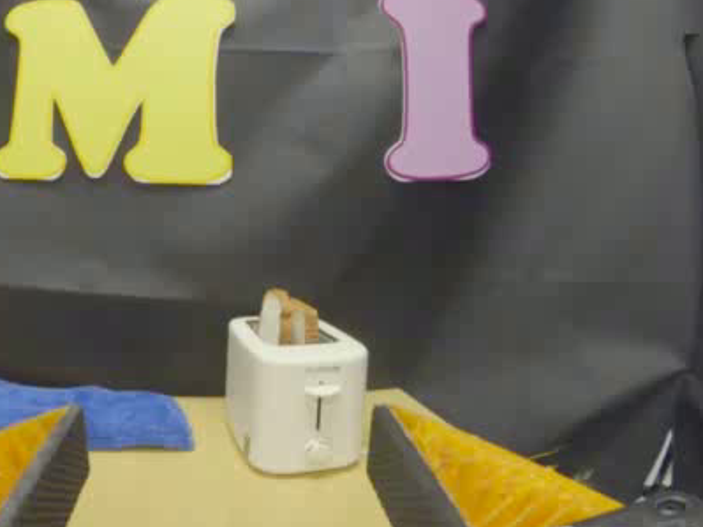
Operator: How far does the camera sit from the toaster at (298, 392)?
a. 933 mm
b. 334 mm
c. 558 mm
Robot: c
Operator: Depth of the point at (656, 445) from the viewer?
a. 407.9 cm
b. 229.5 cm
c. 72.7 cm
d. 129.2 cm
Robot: c
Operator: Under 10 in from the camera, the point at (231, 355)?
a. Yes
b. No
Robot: b
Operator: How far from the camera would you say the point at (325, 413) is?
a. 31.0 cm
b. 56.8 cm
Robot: b
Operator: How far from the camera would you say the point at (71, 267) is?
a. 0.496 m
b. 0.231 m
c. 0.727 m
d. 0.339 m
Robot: c
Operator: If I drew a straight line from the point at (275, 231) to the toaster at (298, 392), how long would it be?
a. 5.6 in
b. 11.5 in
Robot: b
